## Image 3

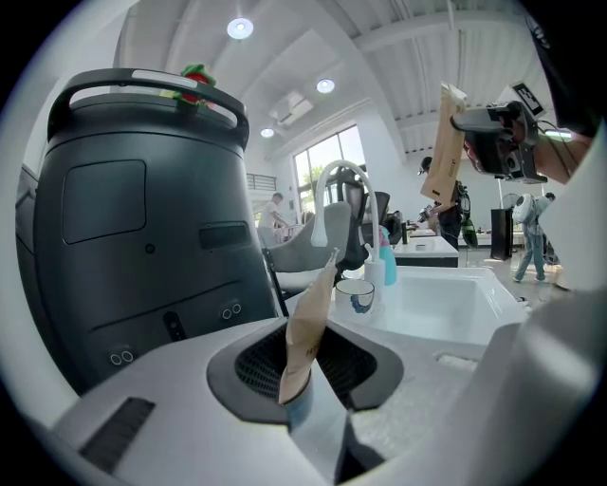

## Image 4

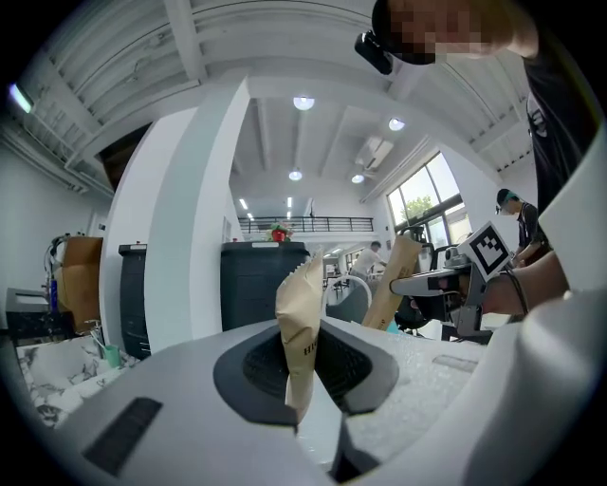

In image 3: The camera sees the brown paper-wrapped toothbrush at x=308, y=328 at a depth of 8.5cm.
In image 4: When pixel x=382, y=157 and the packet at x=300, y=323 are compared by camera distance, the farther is pixel x=382, y=157.
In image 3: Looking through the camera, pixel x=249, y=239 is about 34.2cm away.
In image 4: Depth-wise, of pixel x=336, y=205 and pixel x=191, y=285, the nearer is pixel x=191, y=285.
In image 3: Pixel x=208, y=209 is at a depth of 25.0cm.
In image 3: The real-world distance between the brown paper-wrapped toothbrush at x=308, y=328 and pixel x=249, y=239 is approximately 29.7cm.
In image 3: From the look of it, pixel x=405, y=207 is 379.3cm from the camera.
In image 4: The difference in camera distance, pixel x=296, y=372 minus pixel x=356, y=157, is -561.4cm.
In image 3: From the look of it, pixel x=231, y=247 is 29.2cm from the camera.
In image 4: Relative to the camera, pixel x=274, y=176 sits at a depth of 650.3cm.
